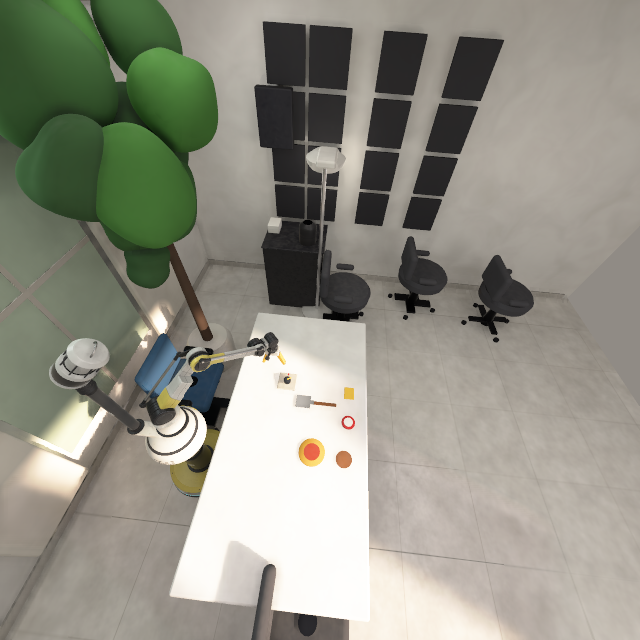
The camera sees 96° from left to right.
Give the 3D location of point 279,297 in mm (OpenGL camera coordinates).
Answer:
(-492, 273, -3452)

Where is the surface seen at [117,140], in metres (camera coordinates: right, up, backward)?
(-0.828, 0.734, -1.162)

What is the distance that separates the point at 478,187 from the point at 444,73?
1.084 m

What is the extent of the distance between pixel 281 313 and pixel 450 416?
2.136 meters

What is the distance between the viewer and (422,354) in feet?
10.459

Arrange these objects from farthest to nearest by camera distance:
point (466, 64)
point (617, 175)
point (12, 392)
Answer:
point (617, 175) → point (466, 64) → point (12, 392)

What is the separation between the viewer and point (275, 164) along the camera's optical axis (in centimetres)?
285.2

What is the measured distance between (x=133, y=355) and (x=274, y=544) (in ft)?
6.742

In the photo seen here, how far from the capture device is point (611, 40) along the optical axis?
206.0 centimetres

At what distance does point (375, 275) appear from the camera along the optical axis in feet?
12.813

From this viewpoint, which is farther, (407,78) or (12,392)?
(407,78)

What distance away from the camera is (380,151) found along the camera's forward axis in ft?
8.846

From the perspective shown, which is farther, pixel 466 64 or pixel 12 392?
pixel 466 64

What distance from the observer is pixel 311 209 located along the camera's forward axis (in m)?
3.180

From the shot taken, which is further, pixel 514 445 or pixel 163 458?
pixel 514 445

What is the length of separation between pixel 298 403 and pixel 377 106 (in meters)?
2.516

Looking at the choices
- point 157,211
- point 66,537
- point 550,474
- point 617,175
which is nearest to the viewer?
point 157,211

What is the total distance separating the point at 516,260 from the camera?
138.57 inches

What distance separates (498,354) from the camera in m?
3.238

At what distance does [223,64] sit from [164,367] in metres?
2.528

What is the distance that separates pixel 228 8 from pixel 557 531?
4.675m

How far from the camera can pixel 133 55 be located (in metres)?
1.366

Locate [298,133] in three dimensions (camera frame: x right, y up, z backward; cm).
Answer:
(-19.9, 172.3, -262.6)
